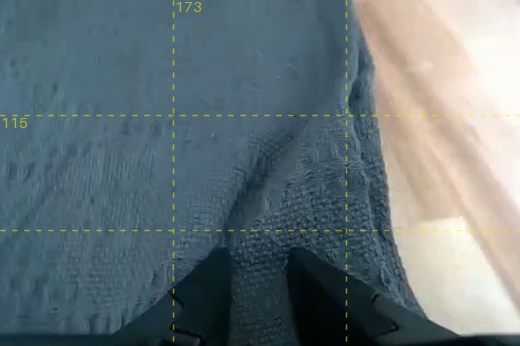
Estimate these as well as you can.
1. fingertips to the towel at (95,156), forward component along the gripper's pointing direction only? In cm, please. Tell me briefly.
2.5 centimeters ahead.
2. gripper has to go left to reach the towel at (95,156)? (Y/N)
Y
